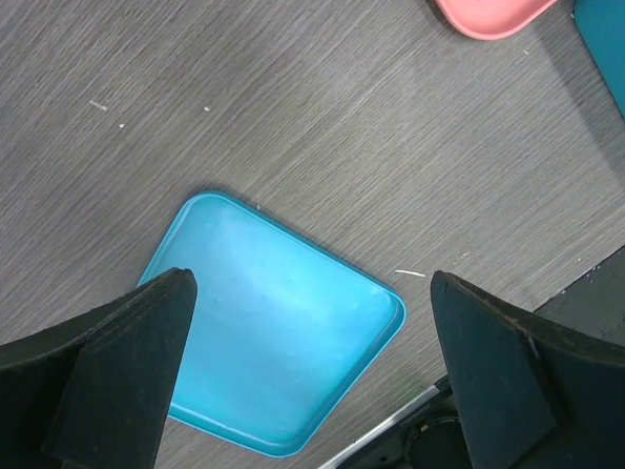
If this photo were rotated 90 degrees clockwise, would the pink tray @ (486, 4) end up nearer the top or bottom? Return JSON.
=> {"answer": "bottom"}
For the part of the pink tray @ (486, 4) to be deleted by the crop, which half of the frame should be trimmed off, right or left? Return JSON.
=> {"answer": "right"}
